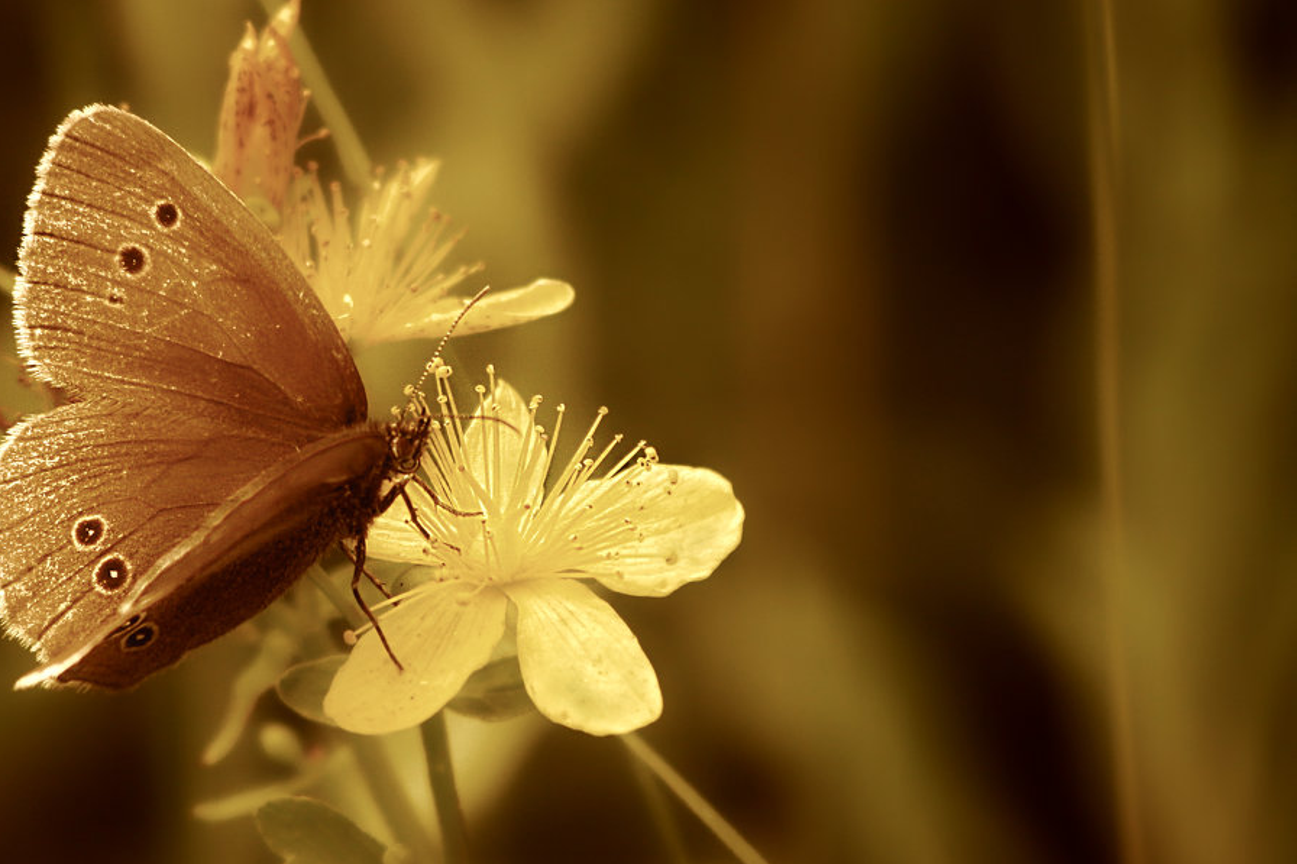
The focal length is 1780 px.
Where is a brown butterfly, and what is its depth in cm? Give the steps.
Location: (168, 414)
Edges: (157, 130), (172, 662)
Span in the image = sqrt((172 - 157)^2 + (662 - 130)^2) = 532 px
Actual span: about 2.6 cm
Depth = focal length * actual span / span in the image = 1780 * 2.6 / 532 = 8.7 cm
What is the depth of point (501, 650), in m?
0.090
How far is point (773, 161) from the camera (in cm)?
12.4
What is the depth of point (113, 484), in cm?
8.6
